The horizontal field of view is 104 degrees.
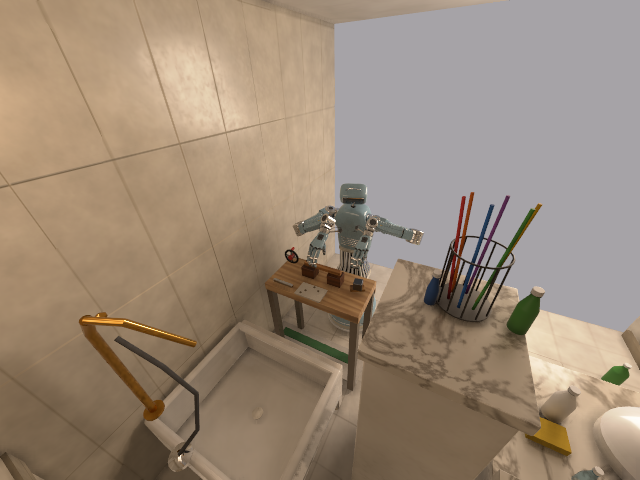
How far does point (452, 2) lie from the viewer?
1.649 meters

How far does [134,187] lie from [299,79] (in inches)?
57.04

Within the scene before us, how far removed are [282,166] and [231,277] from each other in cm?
92.6

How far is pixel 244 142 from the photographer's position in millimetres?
1575

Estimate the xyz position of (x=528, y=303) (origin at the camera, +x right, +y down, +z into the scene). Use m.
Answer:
(0.607, 0.185, 0.733)

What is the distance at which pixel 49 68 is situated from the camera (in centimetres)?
79.3

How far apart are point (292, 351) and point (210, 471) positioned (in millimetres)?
680

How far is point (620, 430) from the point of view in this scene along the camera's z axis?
3.050 ft

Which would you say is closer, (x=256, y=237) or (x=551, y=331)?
(x=256, y=237)

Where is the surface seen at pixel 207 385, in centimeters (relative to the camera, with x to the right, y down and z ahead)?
(-74.5, 96.4, 166.7)

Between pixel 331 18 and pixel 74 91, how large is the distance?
6.199 feet

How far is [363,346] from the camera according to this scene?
2.531 ft

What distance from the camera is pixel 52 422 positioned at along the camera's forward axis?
3.331ft

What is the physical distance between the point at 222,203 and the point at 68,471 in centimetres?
140.9

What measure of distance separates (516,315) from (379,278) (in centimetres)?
226.5

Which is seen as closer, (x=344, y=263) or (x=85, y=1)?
(x=85, y=1)

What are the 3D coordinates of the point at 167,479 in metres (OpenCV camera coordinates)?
(-0.939, 1.475, 1.550)

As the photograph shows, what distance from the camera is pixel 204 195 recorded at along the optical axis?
1405 millimetres

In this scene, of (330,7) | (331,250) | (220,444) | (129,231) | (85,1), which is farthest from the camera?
(331,250)

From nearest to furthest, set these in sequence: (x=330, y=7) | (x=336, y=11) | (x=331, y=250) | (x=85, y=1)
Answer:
1. (x=85, y=1)
2. (x=330, y=7)
3. (x=336, y=11)
4. (x=331, y=250)

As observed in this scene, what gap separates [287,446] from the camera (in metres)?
1.449

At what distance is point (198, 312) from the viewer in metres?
1.560

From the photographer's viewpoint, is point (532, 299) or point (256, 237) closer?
point (532, 299)
